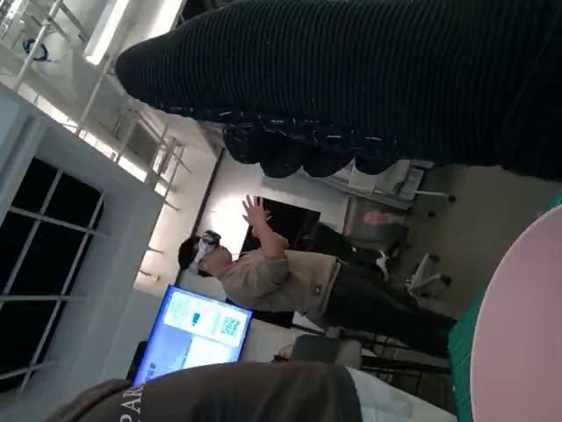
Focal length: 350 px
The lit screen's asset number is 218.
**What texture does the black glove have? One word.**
Ribbed

**Estimate how far from the lens the person at pixel (290, 277) is. I need it in metres.**
approx. 1.69 m

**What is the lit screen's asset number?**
The lit screen's asset number is 218.

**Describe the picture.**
A sideways view of an indoor room shows a person in a headset raising a hand near a lit screen, with a black glove and a dark sleeve close to the camera.

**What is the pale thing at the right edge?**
It is a smooth, pale pink object with a rounded edge.

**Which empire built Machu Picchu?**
The Inca Empire

